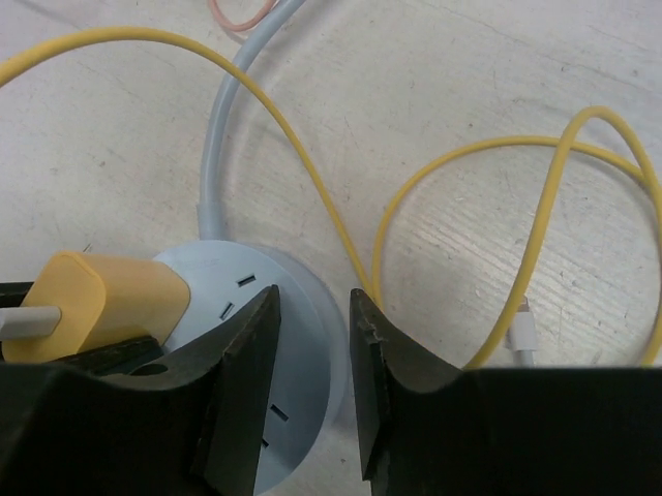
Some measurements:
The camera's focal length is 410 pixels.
the yellow plug offset left or right - 0.06 meters left
sideways move to the white connector @ (x=522, y=340) - 0.08 meters right
